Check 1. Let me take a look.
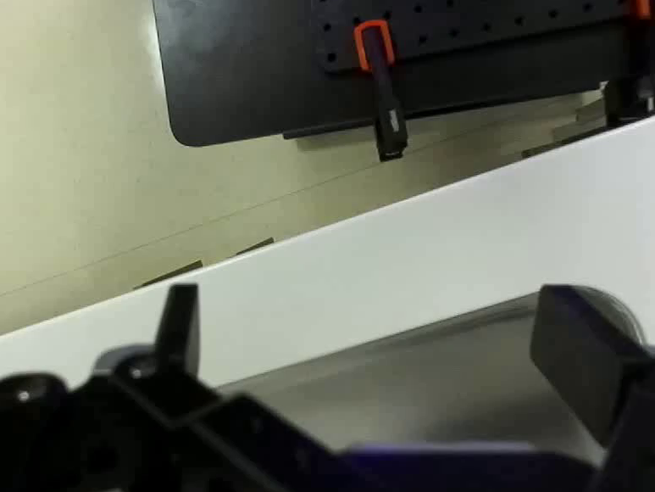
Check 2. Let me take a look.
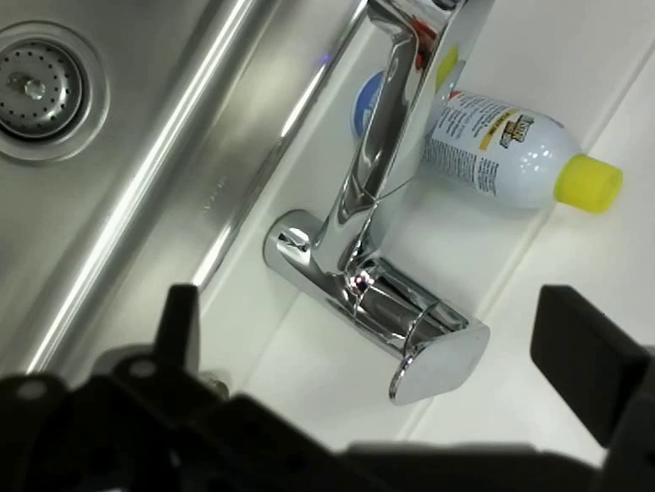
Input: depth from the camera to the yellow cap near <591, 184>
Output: Approximately 42.1 cm.
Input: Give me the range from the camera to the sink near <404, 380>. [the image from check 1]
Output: Looks like 53.3 cm.
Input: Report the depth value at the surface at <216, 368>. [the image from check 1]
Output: Estimated at 53.1 cm.
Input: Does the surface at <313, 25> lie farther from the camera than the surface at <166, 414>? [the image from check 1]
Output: yep
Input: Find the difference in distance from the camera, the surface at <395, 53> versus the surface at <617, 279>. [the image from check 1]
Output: by 9.8 cm
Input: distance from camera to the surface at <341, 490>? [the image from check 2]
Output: The depth is 7.8 cm.
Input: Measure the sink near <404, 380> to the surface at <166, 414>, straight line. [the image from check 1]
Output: My estimate is 45.1 cm.
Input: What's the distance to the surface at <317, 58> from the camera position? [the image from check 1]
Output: It's roughly 62.3 cm from the lens.
